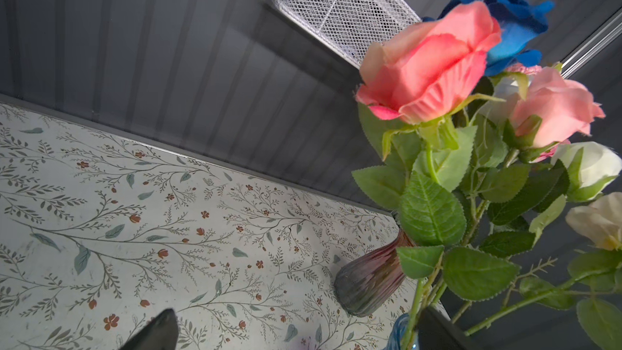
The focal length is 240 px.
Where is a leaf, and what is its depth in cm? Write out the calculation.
Location: (479, 274)
Endpoints: (468, 300), (485, 253)
Apparent size = √((485 - 468)² + (300 - 253)²) = 50 px
Real size ≈ 3.1 cm
Depth = focal length × real size / apparent size = 240 × 3.1 / 50 = 14.9 cm
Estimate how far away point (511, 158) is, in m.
0.227
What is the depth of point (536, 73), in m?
0.230
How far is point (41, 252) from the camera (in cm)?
31.1
